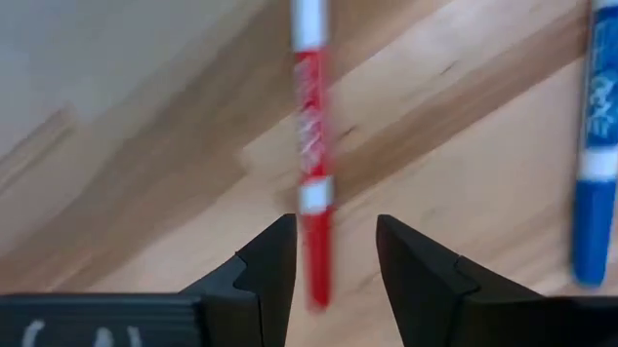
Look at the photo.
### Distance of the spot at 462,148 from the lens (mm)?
129

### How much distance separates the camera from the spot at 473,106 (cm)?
12.5

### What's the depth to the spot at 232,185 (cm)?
13.6

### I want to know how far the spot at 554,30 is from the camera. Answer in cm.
11.6

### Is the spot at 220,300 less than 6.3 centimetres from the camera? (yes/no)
Yes

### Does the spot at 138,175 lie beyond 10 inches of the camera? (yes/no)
No

